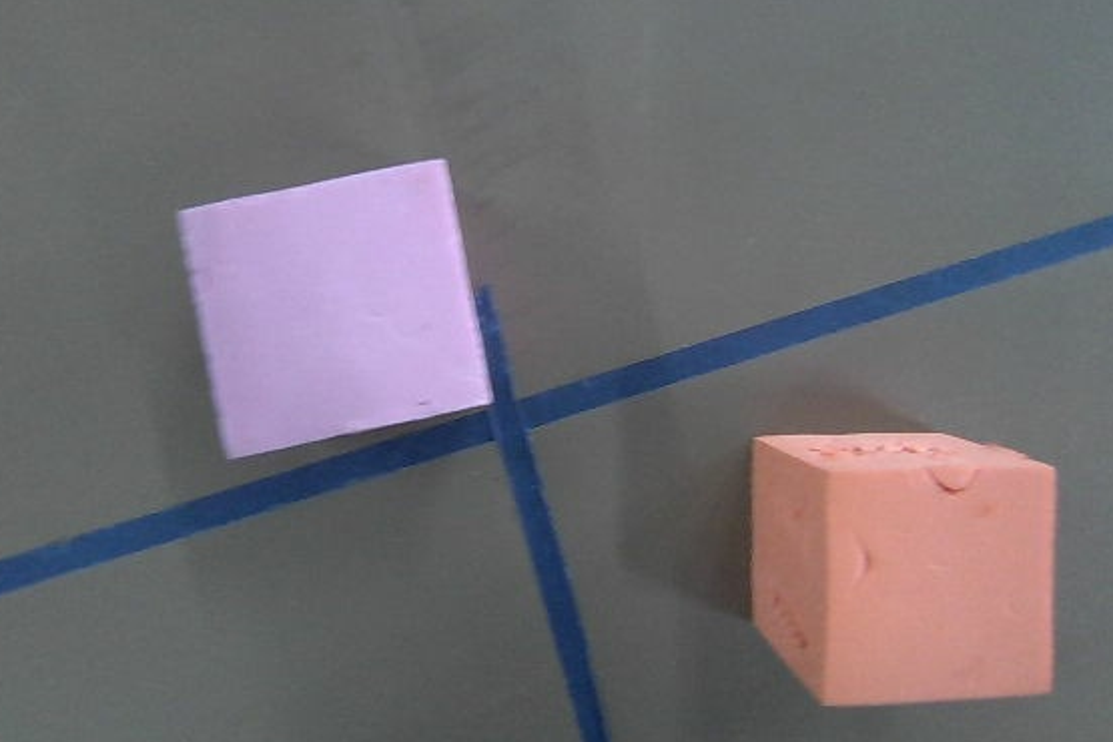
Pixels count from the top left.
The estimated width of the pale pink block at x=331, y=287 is 63 mm.
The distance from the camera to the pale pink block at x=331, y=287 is 221 mm.
